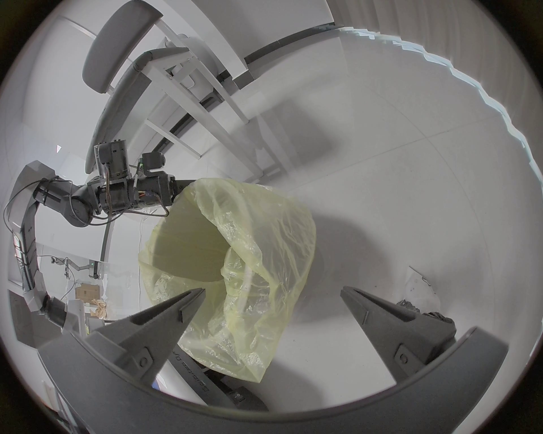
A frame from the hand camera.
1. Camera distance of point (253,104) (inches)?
Looks like 26.7 in.
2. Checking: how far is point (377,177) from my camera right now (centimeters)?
I'd say 30.0 cm.
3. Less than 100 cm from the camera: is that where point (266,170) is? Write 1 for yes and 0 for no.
1
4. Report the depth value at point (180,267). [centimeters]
It's 24.2 cm away.
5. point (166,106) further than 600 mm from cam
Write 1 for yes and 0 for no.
1
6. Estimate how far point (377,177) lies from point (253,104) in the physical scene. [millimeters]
roughly 733 mm
